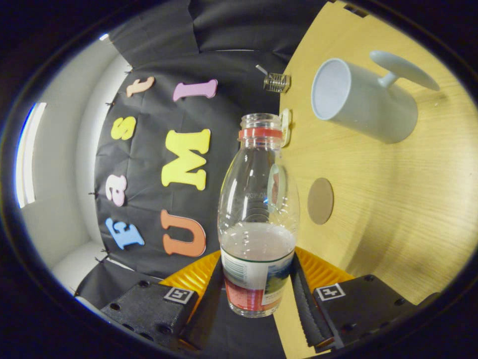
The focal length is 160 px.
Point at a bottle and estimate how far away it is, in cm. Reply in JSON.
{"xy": [257, 221], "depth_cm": 9.9}
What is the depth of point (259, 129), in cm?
10.1
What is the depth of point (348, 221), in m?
0.260
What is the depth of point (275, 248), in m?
0.099
